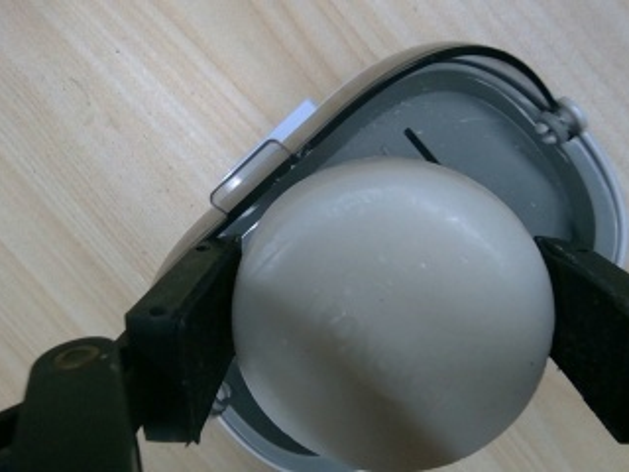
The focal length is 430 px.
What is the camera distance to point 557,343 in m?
0.083

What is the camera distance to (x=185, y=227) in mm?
175

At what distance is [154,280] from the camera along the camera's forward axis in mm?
181

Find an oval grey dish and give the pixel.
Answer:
(484, 148)

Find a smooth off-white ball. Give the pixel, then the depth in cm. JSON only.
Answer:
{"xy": [392, 311], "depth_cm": 7.1}

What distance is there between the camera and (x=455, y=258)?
70 millimetres

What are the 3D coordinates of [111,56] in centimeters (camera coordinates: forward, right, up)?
(16.8, -7.7, 6.8)

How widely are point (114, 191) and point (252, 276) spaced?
0.123 metres

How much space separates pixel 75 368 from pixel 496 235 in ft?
0.226

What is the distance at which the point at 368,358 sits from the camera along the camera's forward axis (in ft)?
0.240

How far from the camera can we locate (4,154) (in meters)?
0.183

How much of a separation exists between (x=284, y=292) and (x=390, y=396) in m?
0.026

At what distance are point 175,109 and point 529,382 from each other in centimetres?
15.0

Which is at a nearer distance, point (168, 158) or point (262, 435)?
point (262, 435)

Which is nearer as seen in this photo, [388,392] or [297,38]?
[388,392]

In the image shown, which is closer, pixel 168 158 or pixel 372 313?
pixel 372 313

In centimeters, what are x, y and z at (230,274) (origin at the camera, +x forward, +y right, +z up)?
(8.9, -1.7, -0.8)

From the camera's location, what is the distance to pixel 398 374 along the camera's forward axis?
73 mm

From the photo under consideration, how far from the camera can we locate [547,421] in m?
0.162
